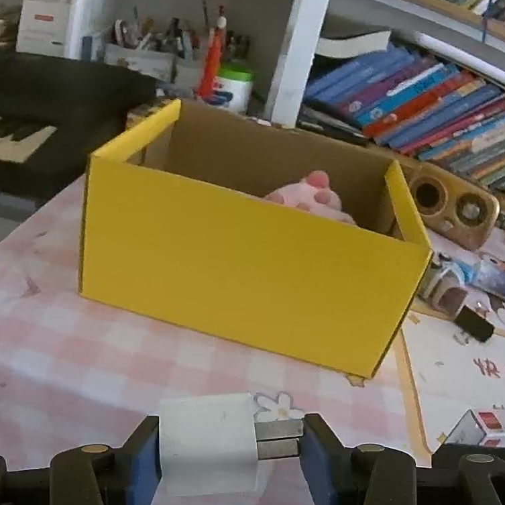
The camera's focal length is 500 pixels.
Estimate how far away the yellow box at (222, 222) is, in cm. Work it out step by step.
Actual size ≈ 23.4 cm
Edges: (86, 184), (420, 278)
Size in the image = sqrt((420 - 86)^2 + (278 - 184)^2) = 347 px
Distance = focal length * actual size / size in the image = 500 * 23.4 / 347 = 33.7 cm
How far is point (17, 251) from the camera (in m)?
0.406
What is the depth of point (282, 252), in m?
0.326
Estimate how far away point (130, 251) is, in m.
0.346
